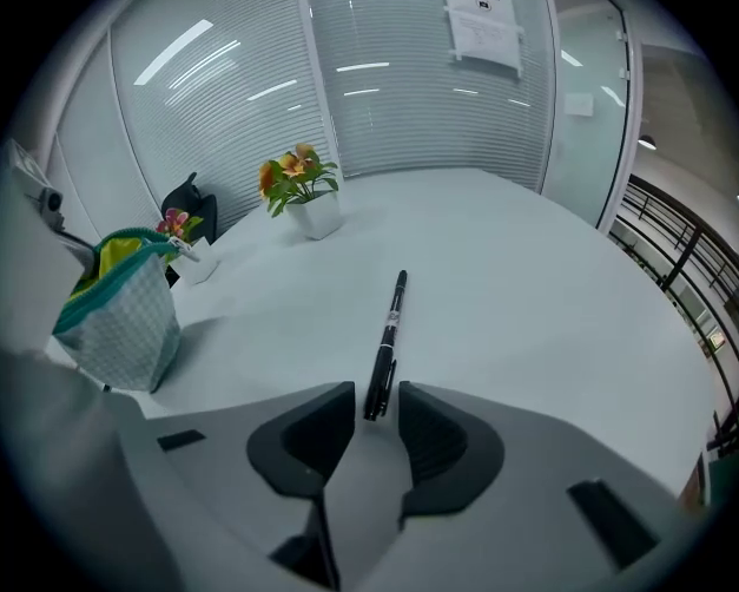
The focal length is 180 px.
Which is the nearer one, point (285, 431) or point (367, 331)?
point (285, 431)

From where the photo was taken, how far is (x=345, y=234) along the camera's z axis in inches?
11.25

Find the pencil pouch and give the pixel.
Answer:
(120,309)

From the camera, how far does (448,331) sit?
0.433 ft

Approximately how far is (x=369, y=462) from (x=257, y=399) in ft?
0.32

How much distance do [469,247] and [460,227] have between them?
0.06m

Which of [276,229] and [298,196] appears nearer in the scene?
[298,196]

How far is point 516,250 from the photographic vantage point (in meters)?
0.19

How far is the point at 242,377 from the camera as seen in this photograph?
132 mm

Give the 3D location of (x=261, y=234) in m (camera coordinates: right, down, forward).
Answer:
(-0.264, -0.150, 0.387)

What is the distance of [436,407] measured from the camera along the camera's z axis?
0.07 metres

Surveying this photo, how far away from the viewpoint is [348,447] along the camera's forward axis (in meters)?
0.09

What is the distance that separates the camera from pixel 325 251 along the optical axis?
0.26 meters

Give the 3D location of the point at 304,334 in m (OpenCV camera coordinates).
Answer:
(-0.059, 0.035, 0.156)

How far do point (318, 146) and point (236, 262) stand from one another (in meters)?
0.60

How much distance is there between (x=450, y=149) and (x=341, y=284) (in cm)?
81.2

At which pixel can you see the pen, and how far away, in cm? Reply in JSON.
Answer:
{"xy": [388, 339], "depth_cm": 12.8}

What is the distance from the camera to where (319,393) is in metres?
0.09

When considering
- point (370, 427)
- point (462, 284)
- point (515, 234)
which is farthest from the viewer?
point (515, 234)
